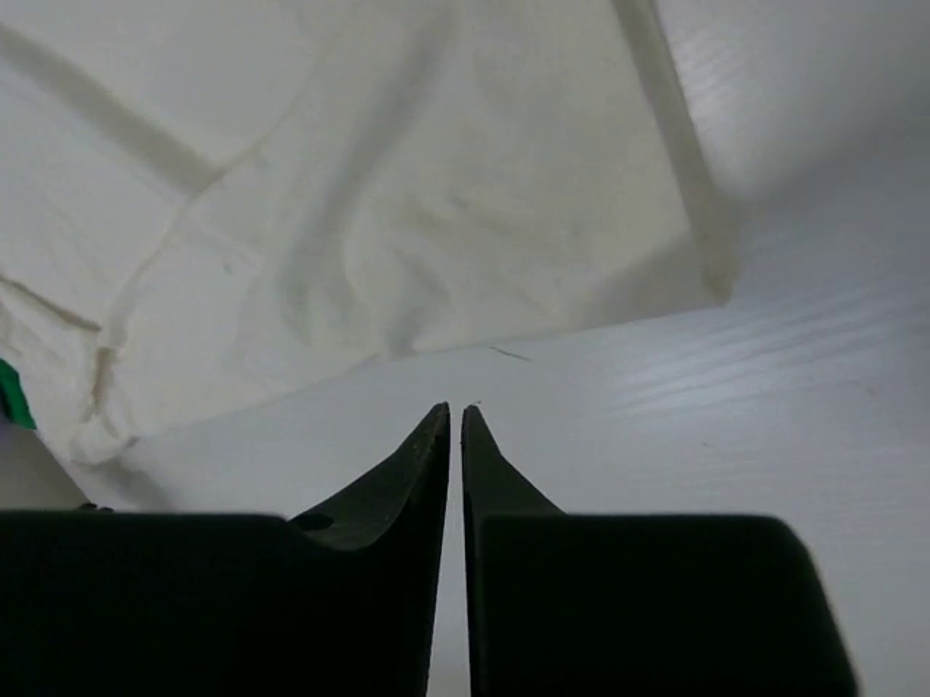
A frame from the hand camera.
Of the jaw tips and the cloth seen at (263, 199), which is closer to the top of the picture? the cloth seen at (263, 199)
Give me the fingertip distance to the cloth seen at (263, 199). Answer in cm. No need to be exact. about 16 cm
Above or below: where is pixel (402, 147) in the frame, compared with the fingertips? above
